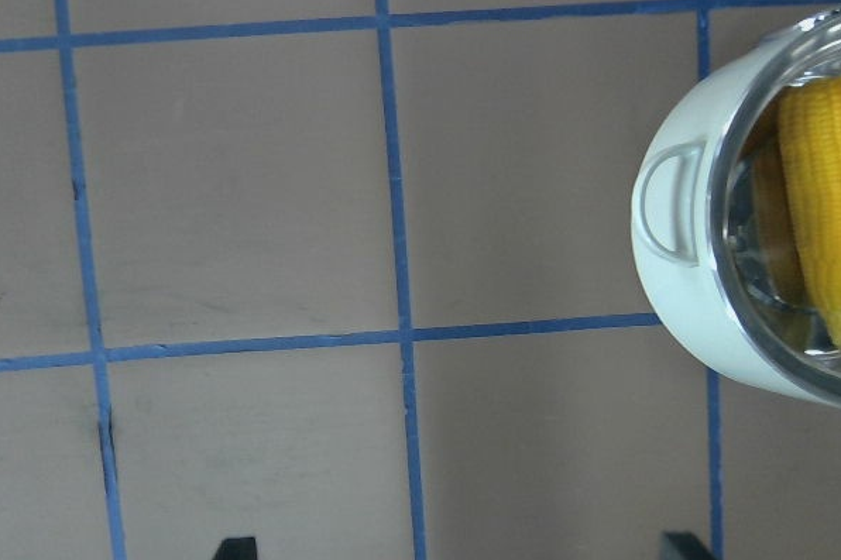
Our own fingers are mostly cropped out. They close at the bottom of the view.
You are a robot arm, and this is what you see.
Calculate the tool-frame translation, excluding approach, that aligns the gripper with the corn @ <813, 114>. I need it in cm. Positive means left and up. -25, 16
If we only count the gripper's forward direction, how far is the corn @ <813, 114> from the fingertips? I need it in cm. 27
